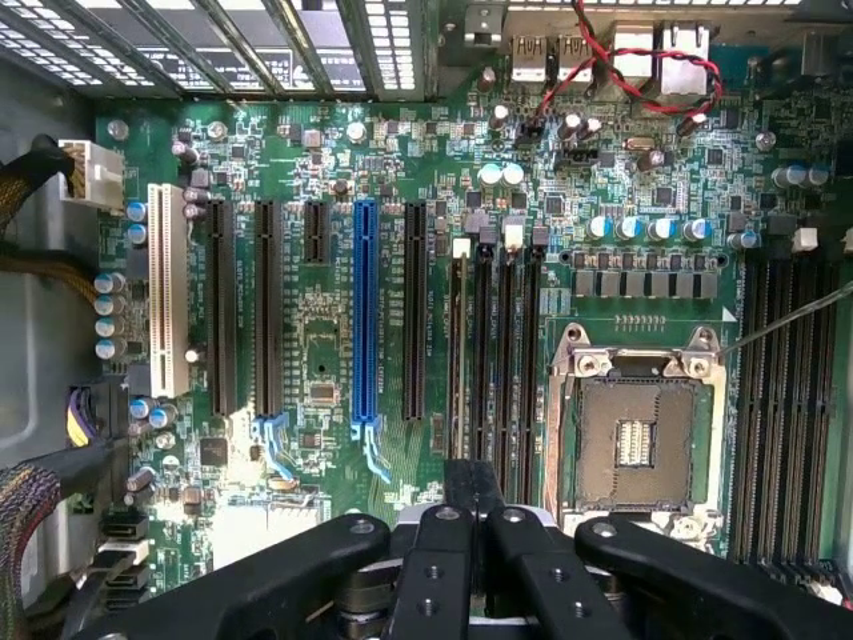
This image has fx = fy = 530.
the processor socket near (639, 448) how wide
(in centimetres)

around 4.8 cm

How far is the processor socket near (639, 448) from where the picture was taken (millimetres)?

around 224 mm

